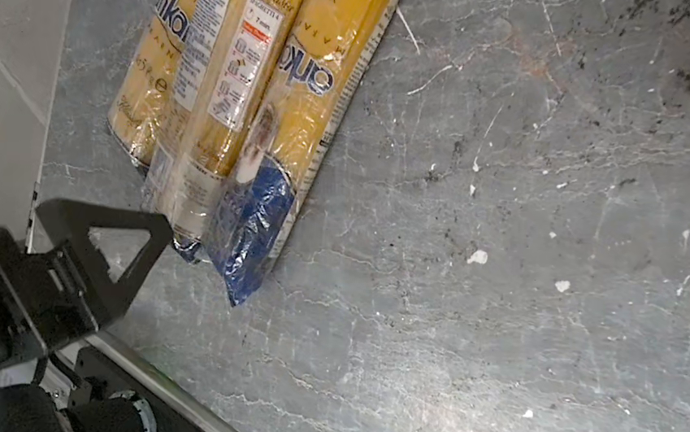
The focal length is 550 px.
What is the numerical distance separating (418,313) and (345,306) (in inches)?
2.25

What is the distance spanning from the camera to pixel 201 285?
46.0 cm

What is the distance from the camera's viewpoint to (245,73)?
0.394 meters

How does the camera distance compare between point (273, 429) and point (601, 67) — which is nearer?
point (601, 67)

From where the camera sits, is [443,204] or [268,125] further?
[268,125]

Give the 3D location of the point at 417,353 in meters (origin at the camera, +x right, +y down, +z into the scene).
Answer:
(0.047, 0.084, 0.341)

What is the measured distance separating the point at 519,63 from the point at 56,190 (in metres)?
0.477

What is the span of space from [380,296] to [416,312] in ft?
0.093

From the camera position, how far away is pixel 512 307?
12.13 inches

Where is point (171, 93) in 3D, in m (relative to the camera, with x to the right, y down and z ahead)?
(-0.127, -0.082, 0.436)

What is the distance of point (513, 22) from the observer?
32.4cm

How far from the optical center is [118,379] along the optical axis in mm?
499

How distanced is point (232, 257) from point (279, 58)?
0.131 metres

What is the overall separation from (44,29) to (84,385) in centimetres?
37.2

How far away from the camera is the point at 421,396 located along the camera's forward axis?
0.337m

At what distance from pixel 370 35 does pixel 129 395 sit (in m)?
0.348

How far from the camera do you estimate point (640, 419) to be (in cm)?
26.3

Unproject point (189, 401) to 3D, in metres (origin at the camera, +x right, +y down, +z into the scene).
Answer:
(-0.131, 0.150, 0.462)

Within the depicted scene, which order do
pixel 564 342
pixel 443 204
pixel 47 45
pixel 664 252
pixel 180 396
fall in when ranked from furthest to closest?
pixel 47 45
pixel 180 396
pixel 443 204
pixel 564 342
pixel 664 252

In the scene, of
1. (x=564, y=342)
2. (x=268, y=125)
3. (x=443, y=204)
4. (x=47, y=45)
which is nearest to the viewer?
(x=564, y=342)

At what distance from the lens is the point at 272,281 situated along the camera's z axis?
1.366 feet

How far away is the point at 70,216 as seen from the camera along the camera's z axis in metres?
0.301

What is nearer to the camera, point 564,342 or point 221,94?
point 564,342
